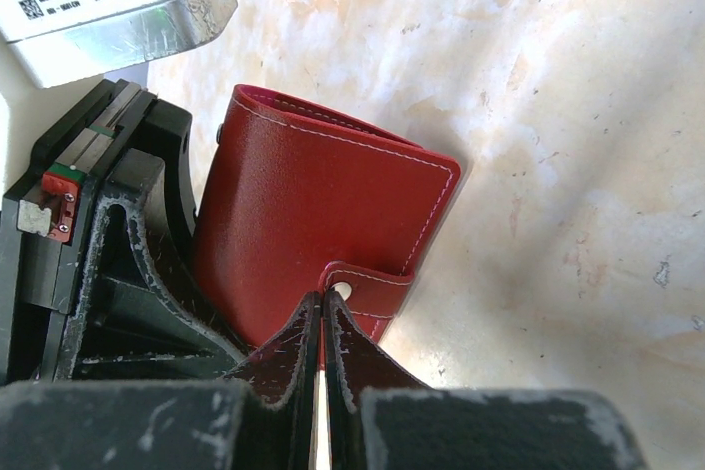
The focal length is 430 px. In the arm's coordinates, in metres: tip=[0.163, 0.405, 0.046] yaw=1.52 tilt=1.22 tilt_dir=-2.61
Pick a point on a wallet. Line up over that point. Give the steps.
Wallet: pixel (327, 193)
Where the gripper would land: (365, 297)
Gap right in the image: about 0.013 m (measured in the arm's xy plane; from this camera angle, the point appears left of the landing spot)
Gap up in the image: about 0.035 m
Image right, in the arm's axes = (cos(yaw), sin(yaw)) = (cos(1.52), sin(1.52)) = (0.051, 0.999)
Image up, in the arm's axes = (-sin(yaw), cos(yaw)) = (-0.999, 0.051)
Move = gap right * image right + gap up * image up = 0.013 * (0.051, 0.999) + 0.035 * (-0.999, 0.051) = (-0.034, 0.015) m
Goal = tip + move = (0.163, 0.405) + (-0.034, 0.015) = (0.129, 0.420) m
Length of the move = sqrt((-0.034)^2 + 0.015^2) = 0.037 m
Lined up before moving (within 0.02 m)? 0.037 >= 0.02, so no
